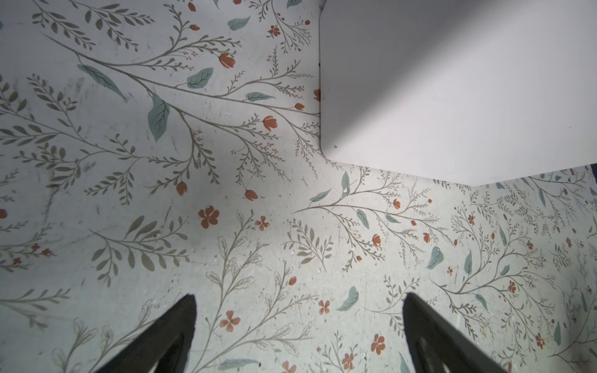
Straight-line distance, pixel <69, 27> to pixel <215, 208>? Give it in meters.
0.182m or so.

What's the z-distance of pixel <69, 27> from the camera? Give it in meters.
0.171m from the camera.

How far is pixel <243, 192> to pixel <406, 155>? Give it in meters.
Approximately 0.159m.

Give me the depth of pixel <132, 48>. Give it in meters.
Pixel <132, 48> sits about 0.185m away.

At what distance from the camera does pixel <373, 205> appear? Give it in meters.
I'd say 0.242m.

How much distance separates the camera from pixel <371, 44>? Give it in meters.
Maybe 0.155m.

i need the depth for pixel <243, 192>
Give it in meters.
Estimated at 0.192m.

Next, the distance between pixel <132, 48> and pixel <373, 205>. Give it in meters.
Close to 0.275m.

